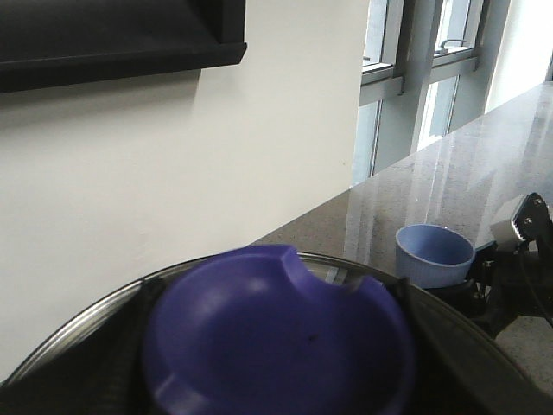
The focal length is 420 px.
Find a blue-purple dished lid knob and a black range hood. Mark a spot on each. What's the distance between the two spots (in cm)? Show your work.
Blue-purple dished lid knob: at (251, 336), depth: about 8.8 cm
Black range hood: at (58, 42), depth: about 34.3 cm
Difference across the image: about 22.4 cm
Depth difference = 34.3 - 8.8 = 25.5 cm
Total distance = sqrt(difference across the image^2 + depth difference^2) = sqrt(22.4^2 + 25.5^2) = 33.9 cm
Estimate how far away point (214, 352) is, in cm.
8.4
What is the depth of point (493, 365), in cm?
7.1
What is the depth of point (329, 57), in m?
0.709
